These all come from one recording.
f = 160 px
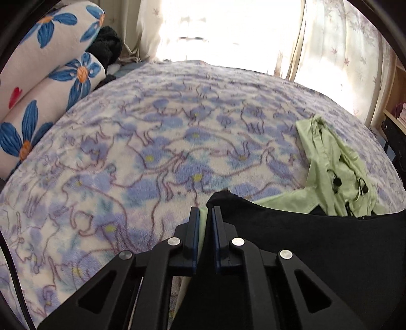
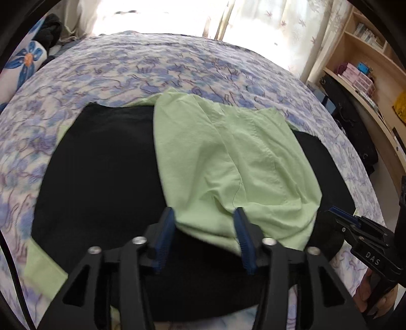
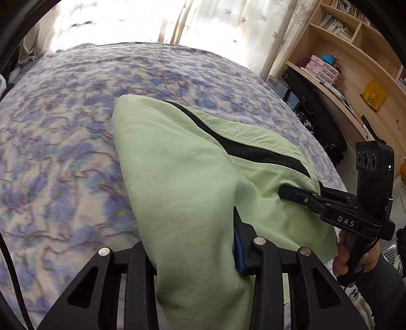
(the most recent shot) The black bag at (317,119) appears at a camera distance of 0.82 metres.
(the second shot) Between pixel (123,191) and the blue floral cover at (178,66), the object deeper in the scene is the blue floral cover at (178,66).
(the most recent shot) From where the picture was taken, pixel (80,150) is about 0.23 metres away.
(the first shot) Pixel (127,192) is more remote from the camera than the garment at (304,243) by 0.06 metres.
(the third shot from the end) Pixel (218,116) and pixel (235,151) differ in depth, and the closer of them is pixel (235,151).
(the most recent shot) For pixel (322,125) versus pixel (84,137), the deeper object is pixel (322,125).
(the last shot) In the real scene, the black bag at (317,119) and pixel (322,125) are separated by 0.05 metres, point to point.
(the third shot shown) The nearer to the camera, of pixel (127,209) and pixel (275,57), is pixel (127,209).
